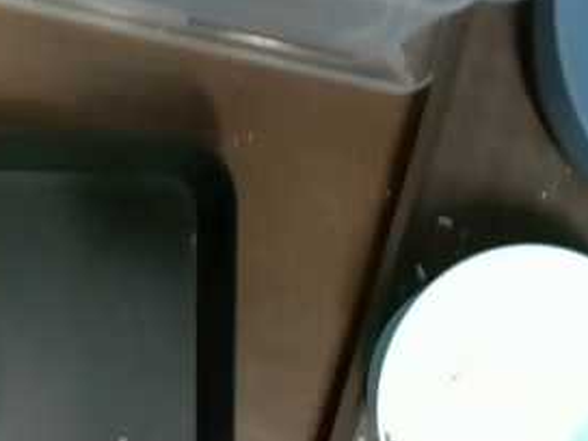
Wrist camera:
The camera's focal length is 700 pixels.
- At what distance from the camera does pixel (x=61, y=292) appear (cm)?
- Around 27.6 centimeters.
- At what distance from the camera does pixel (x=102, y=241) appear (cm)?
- Around 28.3 centimeters.
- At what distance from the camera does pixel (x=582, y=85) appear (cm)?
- Around 34.1 centimeters.
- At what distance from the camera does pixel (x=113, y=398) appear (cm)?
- Around 27.7 centimeters.
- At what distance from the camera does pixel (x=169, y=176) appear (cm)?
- Around 29.4 centimeters.
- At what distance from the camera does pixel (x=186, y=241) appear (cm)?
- Around 29.3 centimeters.
